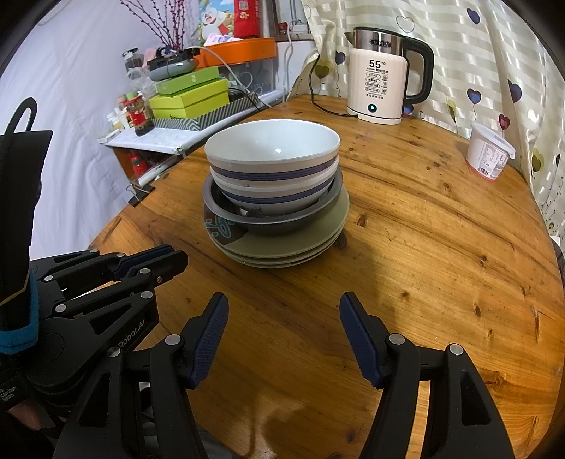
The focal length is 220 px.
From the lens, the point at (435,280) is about 18 cm away.
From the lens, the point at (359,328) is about 8 cm away.
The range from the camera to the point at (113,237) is 26 cm.
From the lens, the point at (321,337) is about 16 cm away.
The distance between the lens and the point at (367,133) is 38 cm.
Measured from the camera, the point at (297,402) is 13 cm away.
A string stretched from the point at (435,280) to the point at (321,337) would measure 13 cm.
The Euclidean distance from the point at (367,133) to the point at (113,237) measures 49 cm.
